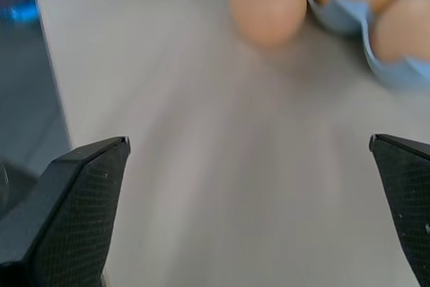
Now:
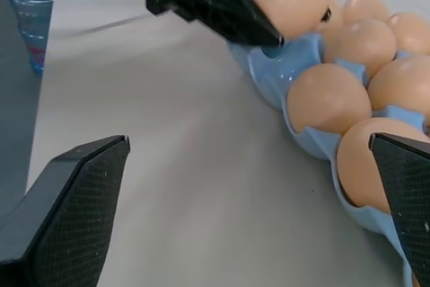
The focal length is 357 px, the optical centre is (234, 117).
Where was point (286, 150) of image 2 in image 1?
out of view
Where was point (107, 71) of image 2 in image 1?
out of view
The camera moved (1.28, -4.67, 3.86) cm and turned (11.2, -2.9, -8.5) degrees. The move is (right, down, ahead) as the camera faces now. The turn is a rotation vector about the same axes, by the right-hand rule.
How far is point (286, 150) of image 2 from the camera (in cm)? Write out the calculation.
In image 1: out of view, so can't triangulate
Depth: about 20.5 cm
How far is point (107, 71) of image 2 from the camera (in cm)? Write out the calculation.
In image 1: out of view, so can't triangulate
Depth: about 25.6 cm
